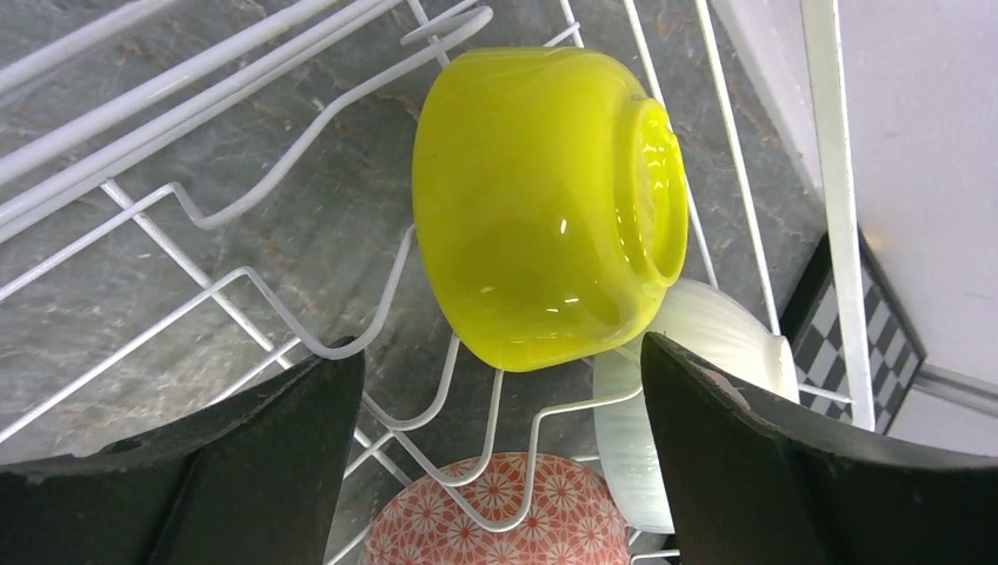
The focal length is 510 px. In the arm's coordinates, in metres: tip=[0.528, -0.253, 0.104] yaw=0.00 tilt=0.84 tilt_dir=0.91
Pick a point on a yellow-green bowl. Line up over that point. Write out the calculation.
Yellow-green bowl: at (536, 212)
Going straight down, the gripper lands at: (389, 286)
Gap right in the picture ~ 0.006 m
Gap up in the picture ~ 0.040 m
Picture right, in the arm's axes = (cos(yaw), sin(yaw)) = (cos(0.00), sin(0.00)) = (1.000, 0.000)
Picture up, in the arm's axes = (-sin(yaw), cos(yaw)) = (0.000, 1.000)
Move = gap right * picture right + gap up * picture up = 0.006 * (1.000, 0.000) + 0.040 * (0.000, 1.000) = (0.006, 0.040) m
New position = tip + move = (0.528, -0.253) + (0.006, 0.040) = (0.534, -0.213) m
Distance to move = sqrt(0.006**2 + 0.040**2) = 0.040 m
Lined up before moving (within 0.02 m)? 0.040 >= 0.02, so no
